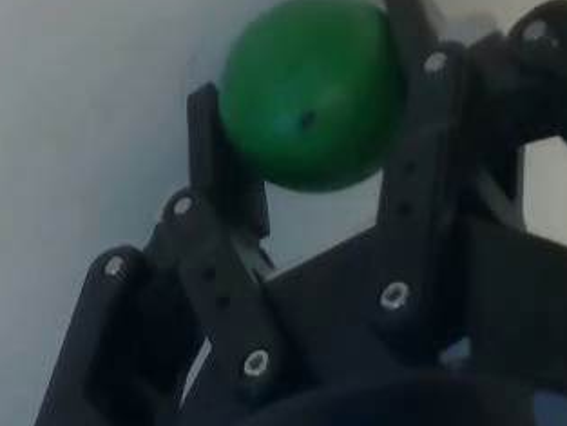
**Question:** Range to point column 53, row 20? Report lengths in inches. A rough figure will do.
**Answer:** 11 in

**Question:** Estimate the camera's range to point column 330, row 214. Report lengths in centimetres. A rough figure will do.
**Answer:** 34 cm

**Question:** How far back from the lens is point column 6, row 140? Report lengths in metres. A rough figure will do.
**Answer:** 0.32 m

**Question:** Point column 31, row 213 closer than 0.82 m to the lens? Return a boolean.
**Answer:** true

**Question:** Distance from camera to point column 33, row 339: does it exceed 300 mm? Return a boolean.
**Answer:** true

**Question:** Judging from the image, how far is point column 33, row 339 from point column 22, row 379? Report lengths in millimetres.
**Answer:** 23 mm

